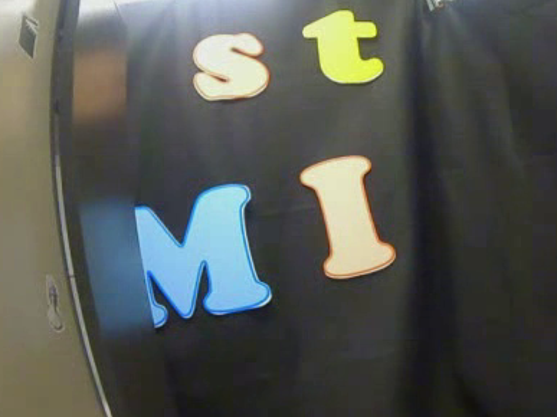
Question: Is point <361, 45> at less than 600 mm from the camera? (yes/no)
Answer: No

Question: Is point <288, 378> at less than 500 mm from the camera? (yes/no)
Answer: No

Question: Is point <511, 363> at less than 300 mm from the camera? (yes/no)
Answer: No

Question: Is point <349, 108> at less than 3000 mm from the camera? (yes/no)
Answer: Yes

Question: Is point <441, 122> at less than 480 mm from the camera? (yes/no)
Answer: No

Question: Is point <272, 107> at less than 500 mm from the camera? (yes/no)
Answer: No

